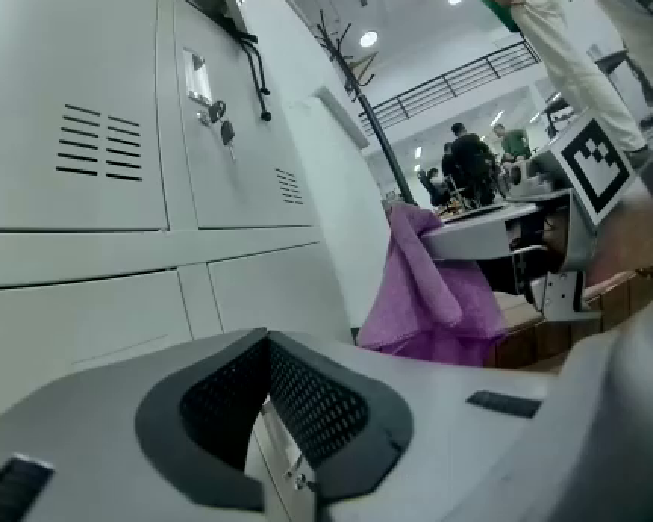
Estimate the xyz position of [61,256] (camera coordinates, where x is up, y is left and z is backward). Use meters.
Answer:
(-0.006, 0.147, -0.077)

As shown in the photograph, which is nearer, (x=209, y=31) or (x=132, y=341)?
(x=132, y=341)

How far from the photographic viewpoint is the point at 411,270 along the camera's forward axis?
0.654ft

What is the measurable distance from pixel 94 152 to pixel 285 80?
1.591ft

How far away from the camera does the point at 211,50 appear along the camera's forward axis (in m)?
0.23

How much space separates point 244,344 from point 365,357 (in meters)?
0.05

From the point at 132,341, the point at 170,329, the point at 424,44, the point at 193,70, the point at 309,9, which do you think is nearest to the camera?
the point at 132,341

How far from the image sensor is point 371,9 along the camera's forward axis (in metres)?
2.95

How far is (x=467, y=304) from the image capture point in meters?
0.19

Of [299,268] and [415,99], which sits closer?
[299,268]

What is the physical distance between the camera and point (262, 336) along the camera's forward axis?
0.345 ft

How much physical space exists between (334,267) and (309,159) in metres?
0.23

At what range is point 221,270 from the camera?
0.20 meters

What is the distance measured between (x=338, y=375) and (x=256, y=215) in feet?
0.75

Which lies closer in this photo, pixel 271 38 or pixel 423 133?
pixel 271 38

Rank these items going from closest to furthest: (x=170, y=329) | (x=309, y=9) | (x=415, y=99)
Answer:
(x=170, y=329) → (x=309, y=9) → (x=415, y=99)

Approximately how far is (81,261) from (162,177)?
97 mm

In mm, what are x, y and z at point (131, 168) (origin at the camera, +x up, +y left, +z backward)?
(66, 147, -123)

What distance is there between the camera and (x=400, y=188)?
49.67 inches

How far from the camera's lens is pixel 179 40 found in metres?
0.17

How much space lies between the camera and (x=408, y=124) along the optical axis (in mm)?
5197

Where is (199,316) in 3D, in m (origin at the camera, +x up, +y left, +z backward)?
(-0.049, 0.099, -0.166)

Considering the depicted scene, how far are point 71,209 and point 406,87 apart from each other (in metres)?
6.92
